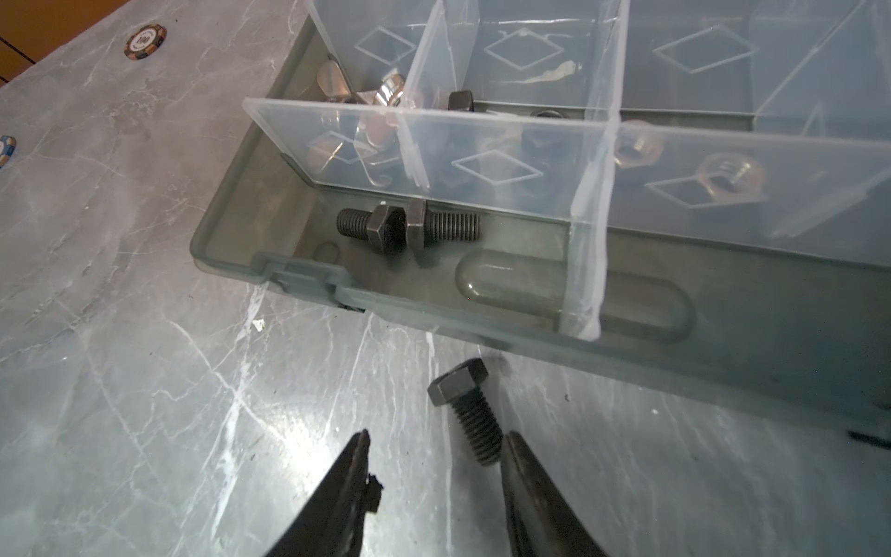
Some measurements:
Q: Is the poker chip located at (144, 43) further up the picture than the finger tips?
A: Yes
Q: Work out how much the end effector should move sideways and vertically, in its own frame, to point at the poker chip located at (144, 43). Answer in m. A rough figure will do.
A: 0.26 m to the left, 0.13 m up
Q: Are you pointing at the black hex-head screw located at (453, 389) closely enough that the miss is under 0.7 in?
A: Yes
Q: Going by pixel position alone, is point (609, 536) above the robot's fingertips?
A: No
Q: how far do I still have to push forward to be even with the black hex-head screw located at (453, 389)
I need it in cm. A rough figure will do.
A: 2 cm
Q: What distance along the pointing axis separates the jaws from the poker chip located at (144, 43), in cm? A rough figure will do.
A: 28 cm
